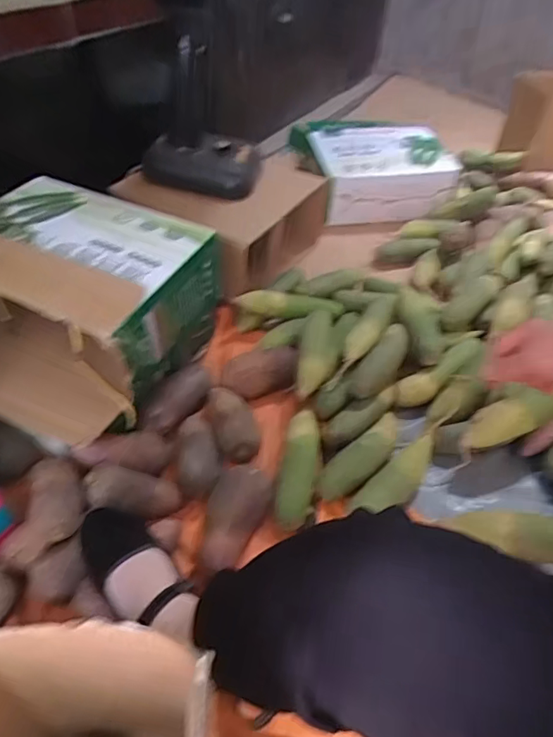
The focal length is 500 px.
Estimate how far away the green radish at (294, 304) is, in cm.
101.7
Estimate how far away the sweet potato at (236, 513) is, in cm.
69.1
